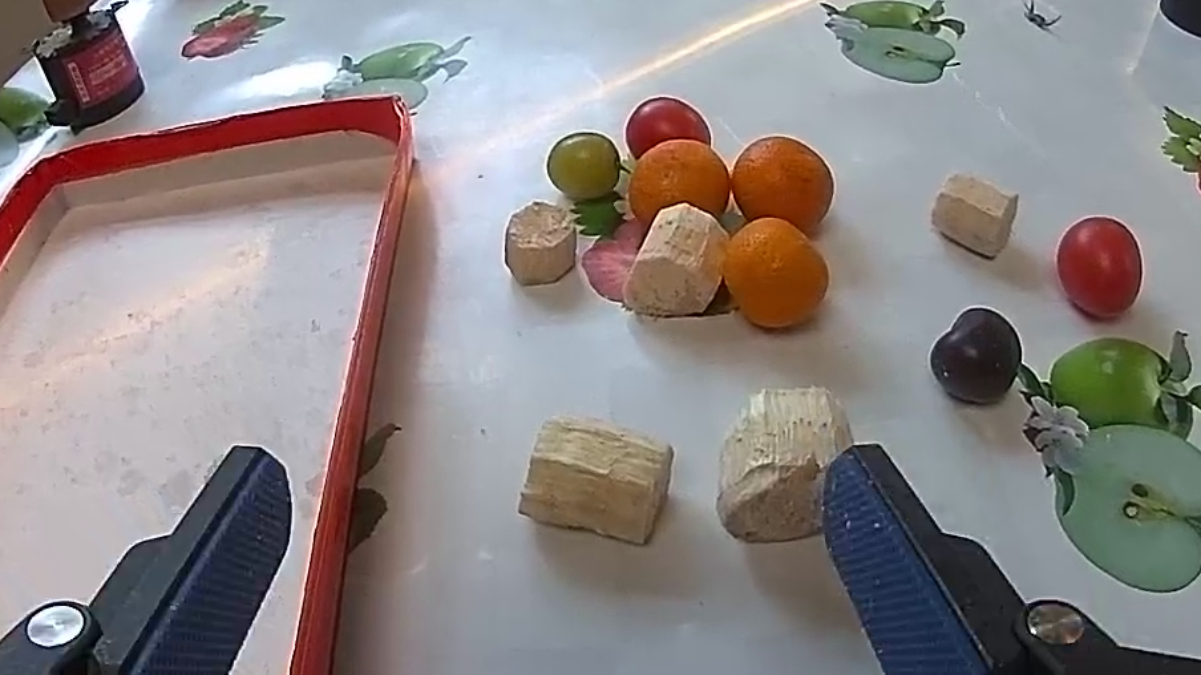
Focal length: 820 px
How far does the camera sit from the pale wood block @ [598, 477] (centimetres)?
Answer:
19.7 centimetres
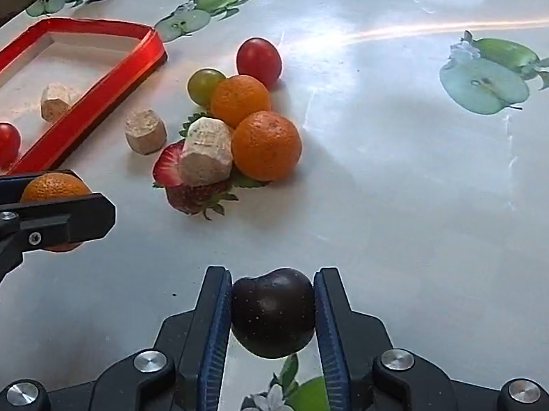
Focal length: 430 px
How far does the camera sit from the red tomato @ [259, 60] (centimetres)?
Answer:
26.3 centimetres
